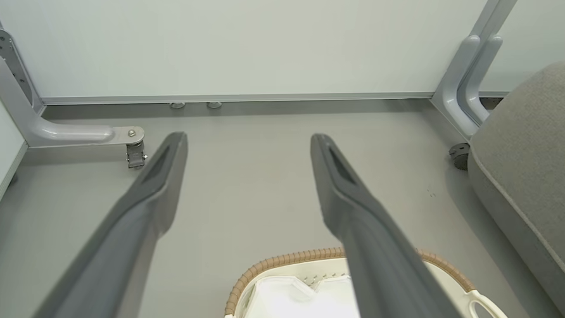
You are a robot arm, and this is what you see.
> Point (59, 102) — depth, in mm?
I'd say 597 mm.
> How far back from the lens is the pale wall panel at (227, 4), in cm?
Somewhere near 53.2 cm.
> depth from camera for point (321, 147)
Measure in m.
0.099 m from the camera.
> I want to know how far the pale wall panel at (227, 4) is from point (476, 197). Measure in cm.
Estimated: 63.9 cm.
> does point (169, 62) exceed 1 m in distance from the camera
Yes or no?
No
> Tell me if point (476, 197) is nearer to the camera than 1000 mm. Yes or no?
Yes
